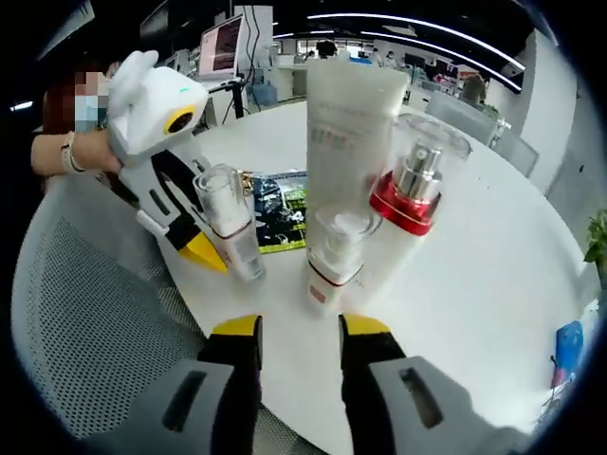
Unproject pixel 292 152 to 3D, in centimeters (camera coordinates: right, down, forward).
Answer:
(-1.8, -15.0, 37.8)

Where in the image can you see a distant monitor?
(216, 48)

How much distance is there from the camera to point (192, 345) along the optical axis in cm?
15.5

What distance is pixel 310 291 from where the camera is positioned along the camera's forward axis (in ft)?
0.495

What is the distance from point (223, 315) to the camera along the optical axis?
6.72 inches

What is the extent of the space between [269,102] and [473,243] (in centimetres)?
359.2

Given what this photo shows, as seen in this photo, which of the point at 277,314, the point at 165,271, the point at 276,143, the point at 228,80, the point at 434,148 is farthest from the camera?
the point at 228,80

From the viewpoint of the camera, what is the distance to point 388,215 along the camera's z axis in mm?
93

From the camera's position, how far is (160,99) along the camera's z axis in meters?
0.082

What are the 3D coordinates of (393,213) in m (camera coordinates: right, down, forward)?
(0.045, -0.007, 0.091)

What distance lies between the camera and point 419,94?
1.574 meters

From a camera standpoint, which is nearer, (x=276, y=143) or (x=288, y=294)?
(x=288, y=294)

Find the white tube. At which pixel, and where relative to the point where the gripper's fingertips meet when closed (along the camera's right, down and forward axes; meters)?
(349, 123), offset (0.013, -0.109, -0.036)

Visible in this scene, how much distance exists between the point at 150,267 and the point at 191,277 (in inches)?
3.00

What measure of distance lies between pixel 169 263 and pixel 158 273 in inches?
0.90

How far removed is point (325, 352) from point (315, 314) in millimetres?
38

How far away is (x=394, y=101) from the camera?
0.235ft

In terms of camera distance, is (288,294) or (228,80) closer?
(288,294)

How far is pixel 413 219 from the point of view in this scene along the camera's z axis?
8.6cm
